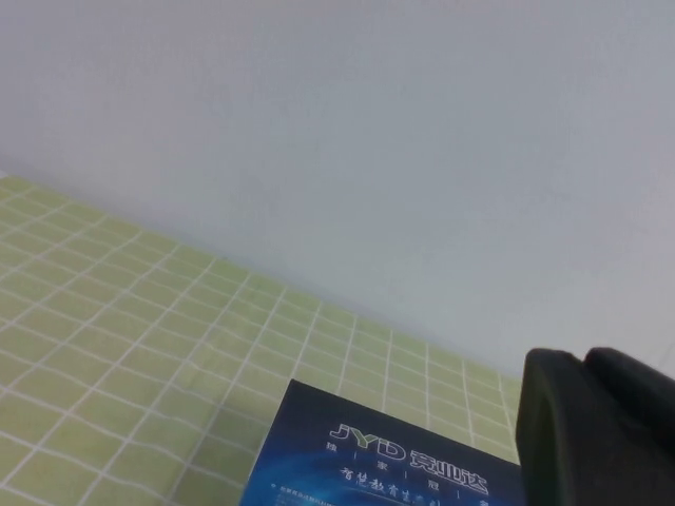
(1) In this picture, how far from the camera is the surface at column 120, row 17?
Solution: Approx. 0.711 meters
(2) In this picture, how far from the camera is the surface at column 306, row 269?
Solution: Approx. 0.801 meters
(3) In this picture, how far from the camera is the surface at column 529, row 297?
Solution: Approx. 0.753 meters
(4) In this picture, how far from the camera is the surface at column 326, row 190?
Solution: Approx. 0.746 meters
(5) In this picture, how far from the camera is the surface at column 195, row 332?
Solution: Approx. 0.643 meters
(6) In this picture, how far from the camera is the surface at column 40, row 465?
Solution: Approx. 0.428 meters
